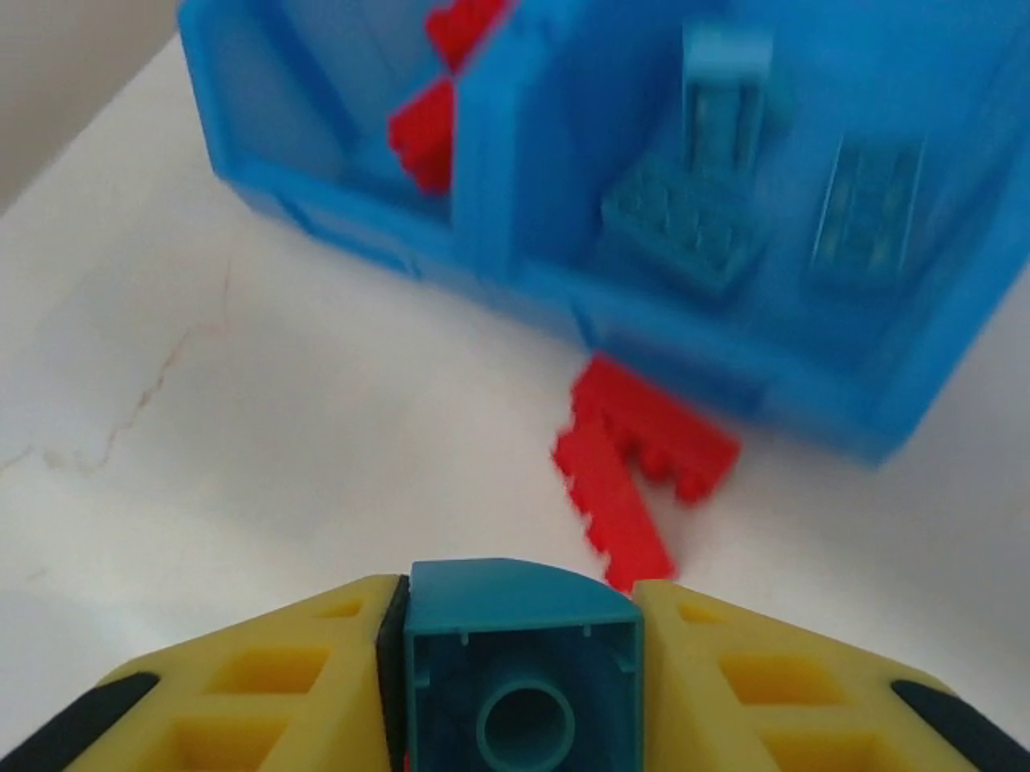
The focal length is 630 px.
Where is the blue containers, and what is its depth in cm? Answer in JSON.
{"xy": [902, 370], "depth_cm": 17.2}
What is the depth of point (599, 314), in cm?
22.2
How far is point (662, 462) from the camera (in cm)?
22.5
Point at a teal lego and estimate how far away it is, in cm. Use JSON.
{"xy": [517, 666], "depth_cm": 7.9}
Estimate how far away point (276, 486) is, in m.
0.29
